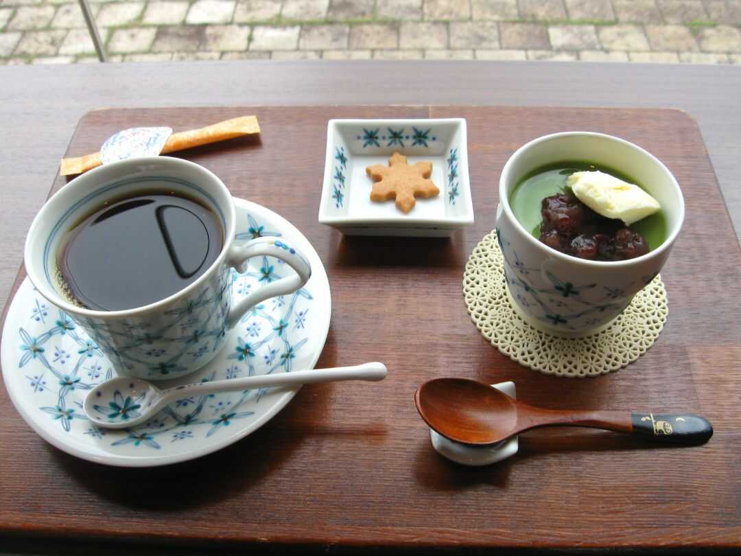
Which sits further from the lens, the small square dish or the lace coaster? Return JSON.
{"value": "small square dish"}
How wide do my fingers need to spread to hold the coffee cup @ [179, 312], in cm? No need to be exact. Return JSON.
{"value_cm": 9}
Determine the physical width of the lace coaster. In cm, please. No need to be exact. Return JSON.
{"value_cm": 9}
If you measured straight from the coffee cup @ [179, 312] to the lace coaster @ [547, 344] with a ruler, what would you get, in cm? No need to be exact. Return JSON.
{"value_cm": 16}
